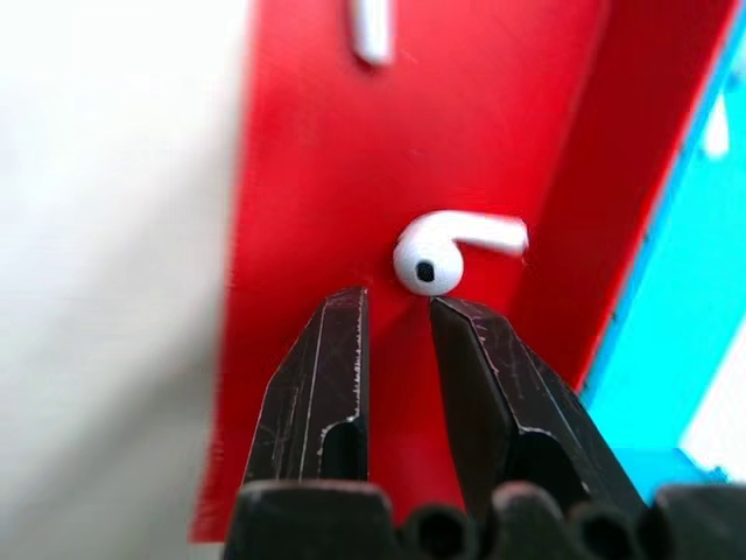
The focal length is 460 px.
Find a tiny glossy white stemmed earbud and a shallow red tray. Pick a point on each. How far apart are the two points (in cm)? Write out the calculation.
Tiny glossy white stemmed earbud: pixel (428, 261), depth ≈ 9.8 cm
Shallow red tray: pixel (542, 111), depth ≈ 9.8 cm
Gap in the image plane ≈ 4.0 cm
Depth gap = 9.8 - 9.8 = 0.0 cm
Total distance = √(gap in the image plane² + depth gap²) = √(4.0² + 0.0²) = 4.0 cm
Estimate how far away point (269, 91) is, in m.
0.087
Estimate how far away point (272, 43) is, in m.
0.085
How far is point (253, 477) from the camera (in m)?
0.055
